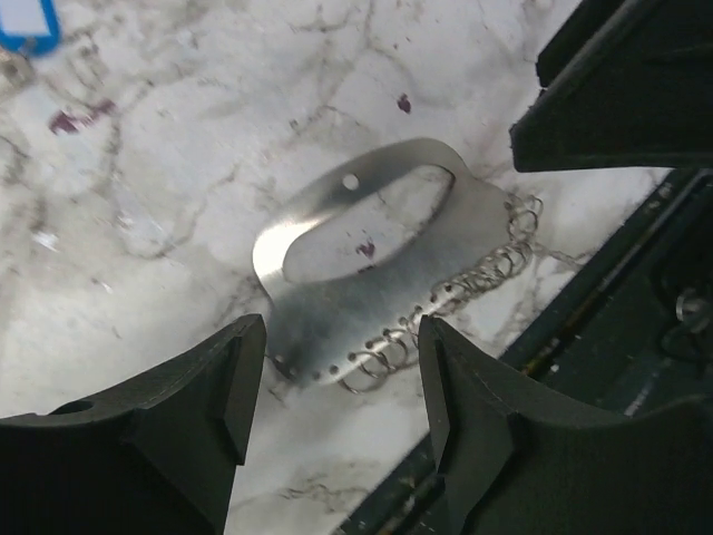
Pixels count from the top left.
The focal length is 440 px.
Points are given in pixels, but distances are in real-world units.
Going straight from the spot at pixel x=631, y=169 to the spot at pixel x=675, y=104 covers 0.22 meters.
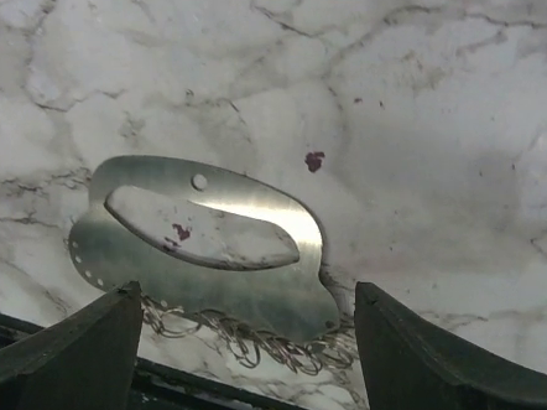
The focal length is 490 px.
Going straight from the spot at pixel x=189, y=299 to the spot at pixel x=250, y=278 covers 0.04 meters.
